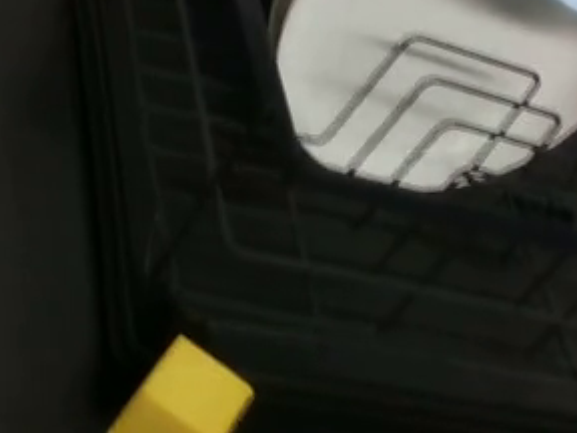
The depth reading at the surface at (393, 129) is 61.8cm.
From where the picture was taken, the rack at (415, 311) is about 59.3cm away.
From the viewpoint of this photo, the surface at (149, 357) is 49.1cm away.
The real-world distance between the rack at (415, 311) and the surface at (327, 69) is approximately 12.6cm.
